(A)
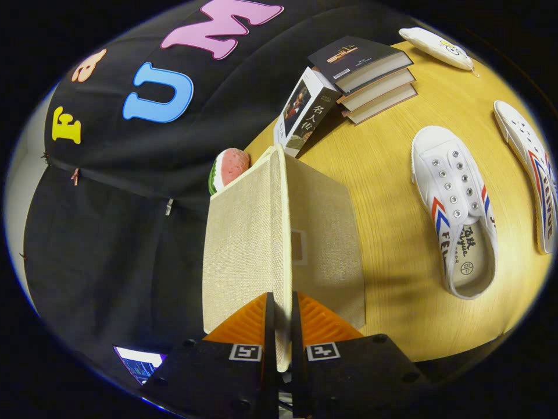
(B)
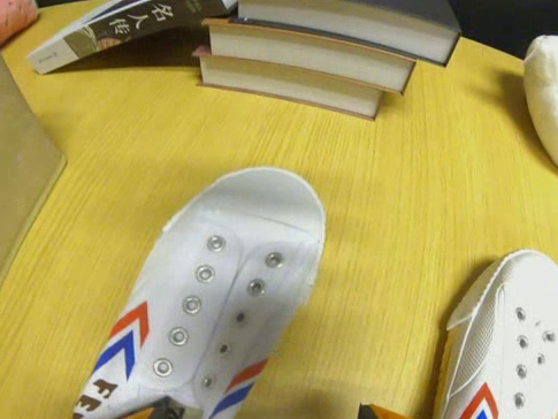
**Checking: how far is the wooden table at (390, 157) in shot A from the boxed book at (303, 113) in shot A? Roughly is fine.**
Approximately 199 millimeters.

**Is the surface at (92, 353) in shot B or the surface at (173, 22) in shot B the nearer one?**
The nearer one is the surface at (92, 353) in shot B.

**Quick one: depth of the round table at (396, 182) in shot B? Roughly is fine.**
The camera is 284 millimeters from the round table at (396, 182) in shot B.

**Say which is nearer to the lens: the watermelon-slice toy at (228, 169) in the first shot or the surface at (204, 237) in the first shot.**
The watermelon-slice toy at (228, 169) in the first shot is nearer the lens.

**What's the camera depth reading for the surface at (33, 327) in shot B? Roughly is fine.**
I'd estimate 204 millimeters.

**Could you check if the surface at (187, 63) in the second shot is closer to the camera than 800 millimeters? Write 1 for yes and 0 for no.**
1

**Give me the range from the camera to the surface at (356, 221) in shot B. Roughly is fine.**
About 260 millimeters from the camera.

